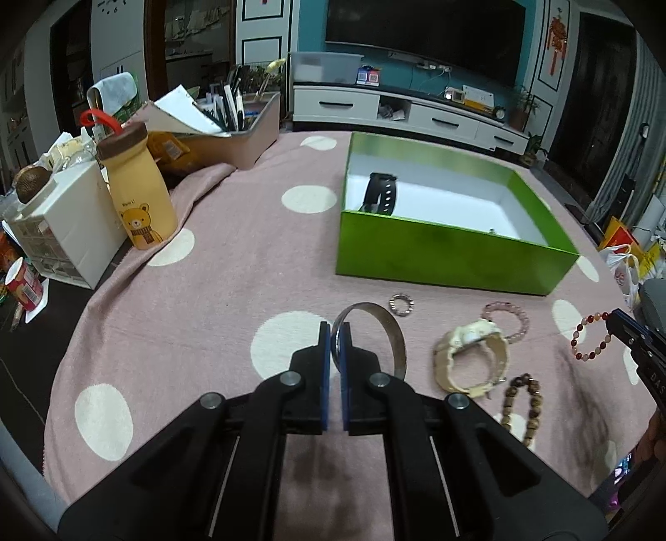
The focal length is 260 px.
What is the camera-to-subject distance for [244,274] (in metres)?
0.236

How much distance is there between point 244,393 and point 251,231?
0.179 m

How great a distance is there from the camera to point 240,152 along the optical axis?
1.183ft

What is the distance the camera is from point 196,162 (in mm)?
343

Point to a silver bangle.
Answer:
(371,333)

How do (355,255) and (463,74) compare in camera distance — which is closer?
(355,255)

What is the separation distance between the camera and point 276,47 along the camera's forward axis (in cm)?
140.9

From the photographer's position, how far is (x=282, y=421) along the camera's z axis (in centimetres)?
6.3

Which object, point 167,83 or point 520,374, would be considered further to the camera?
point 167,83

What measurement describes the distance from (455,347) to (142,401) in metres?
0.246

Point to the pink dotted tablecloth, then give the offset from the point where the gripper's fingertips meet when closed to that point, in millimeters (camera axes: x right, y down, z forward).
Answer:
(233,266), offset (-98, -31, 111)

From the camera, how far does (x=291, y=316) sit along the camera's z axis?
0.210m

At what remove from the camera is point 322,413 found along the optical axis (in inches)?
2.70

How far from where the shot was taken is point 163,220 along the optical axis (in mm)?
250

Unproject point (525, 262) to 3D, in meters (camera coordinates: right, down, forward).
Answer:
(0.193, -0.001, 0.203)

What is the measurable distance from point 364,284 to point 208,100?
0.413 m

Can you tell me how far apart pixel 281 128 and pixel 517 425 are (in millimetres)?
2084

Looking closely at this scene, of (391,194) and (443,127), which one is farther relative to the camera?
(443,127)

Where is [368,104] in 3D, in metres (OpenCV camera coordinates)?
(0.252, -1.126, 1.546)
